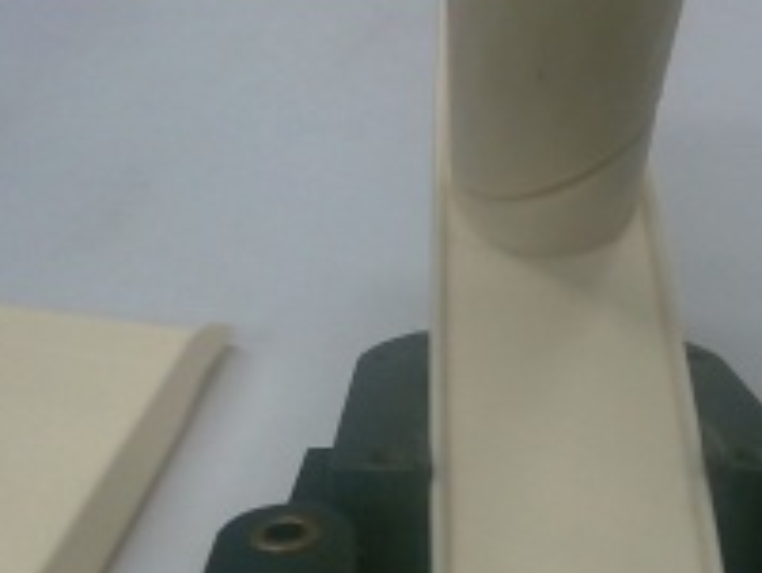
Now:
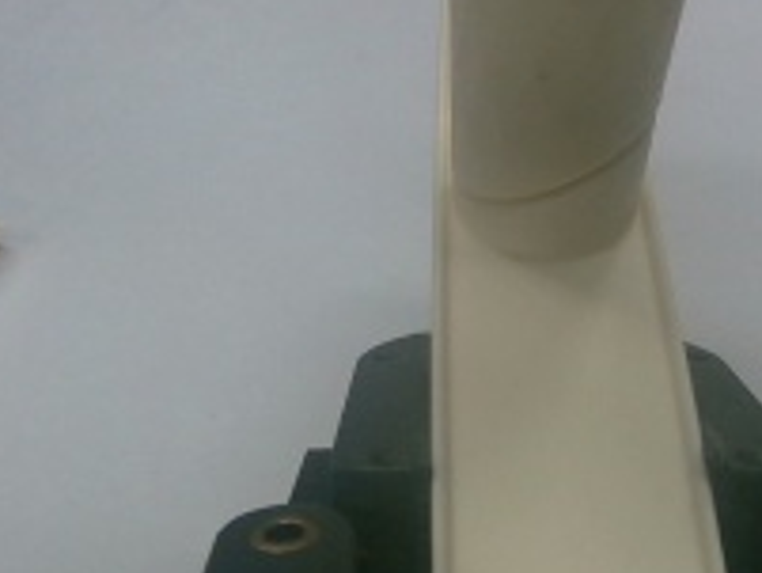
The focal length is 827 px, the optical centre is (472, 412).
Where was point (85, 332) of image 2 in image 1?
hidden
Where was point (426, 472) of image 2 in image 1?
on the gripper
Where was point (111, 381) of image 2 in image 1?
hidden
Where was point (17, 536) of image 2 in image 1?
out of view
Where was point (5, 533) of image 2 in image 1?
out of view
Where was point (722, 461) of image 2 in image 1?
on the gripper
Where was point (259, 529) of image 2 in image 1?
on the gripper
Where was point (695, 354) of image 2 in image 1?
on the gripper
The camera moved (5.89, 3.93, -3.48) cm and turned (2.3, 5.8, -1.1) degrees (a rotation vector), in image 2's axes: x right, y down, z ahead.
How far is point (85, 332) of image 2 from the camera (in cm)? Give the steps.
In image 1: hidden, so can't triangulate
Depth ≈ 22.4 cm
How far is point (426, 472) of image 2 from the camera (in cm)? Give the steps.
In image 1: it moves with the camera, so can't triangulate
Depth ≈ 7.8 cm
